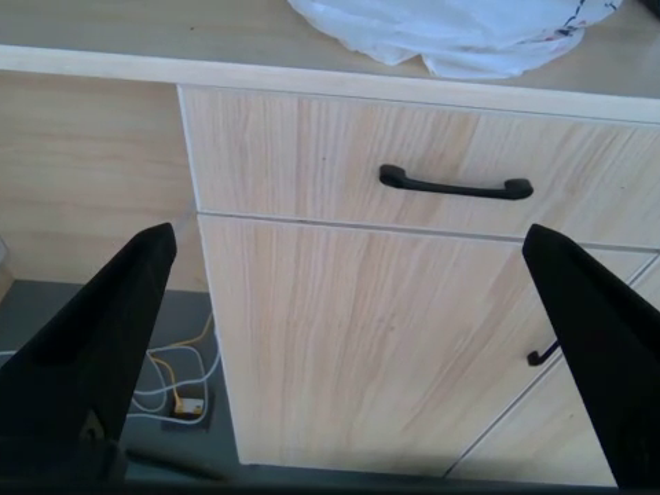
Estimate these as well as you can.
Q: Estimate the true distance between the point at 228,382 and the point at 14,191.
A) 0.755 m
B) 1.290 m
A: A
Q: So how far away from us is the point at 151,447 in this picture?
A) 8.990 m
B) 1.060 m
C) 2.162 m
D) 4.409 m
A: B
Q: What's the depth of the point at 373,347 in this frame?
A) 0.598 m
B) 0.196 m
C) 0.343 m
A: A
